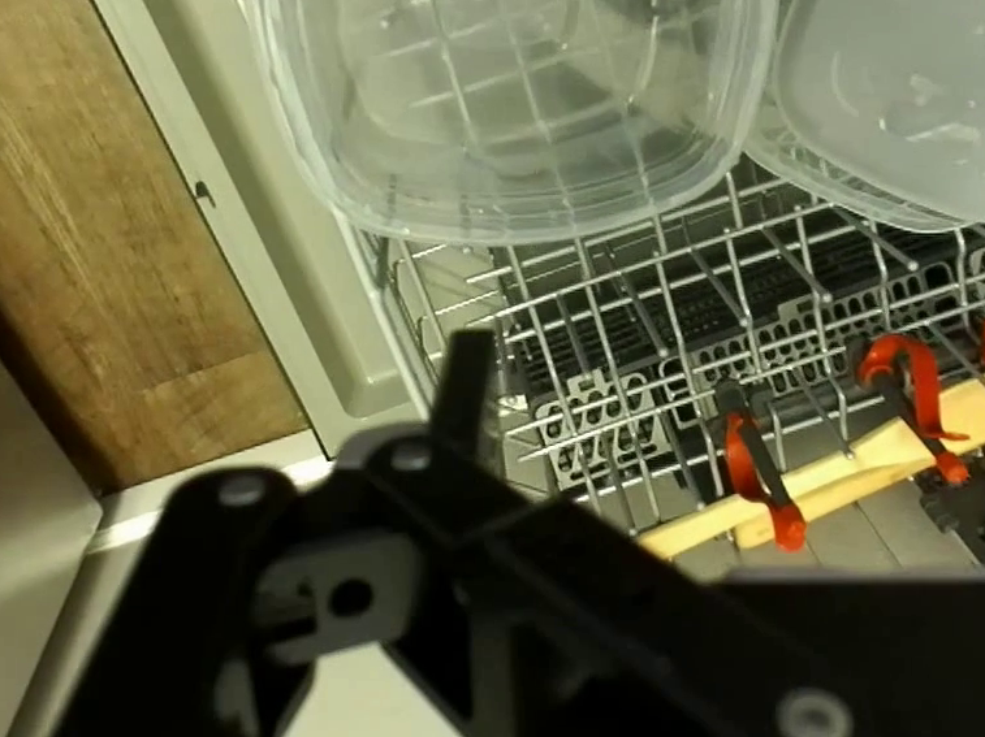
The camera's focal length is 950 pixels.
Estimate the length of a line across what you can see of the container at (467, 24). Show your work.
Actual span ≈ 17.5 cm
Edges: (254, 24), (774, 24)
Span in the image = 774 - 254 = 520 px
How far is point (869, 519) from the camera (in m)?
0.597
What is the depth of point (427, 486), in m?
0.110
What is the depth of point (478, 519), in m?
0.100
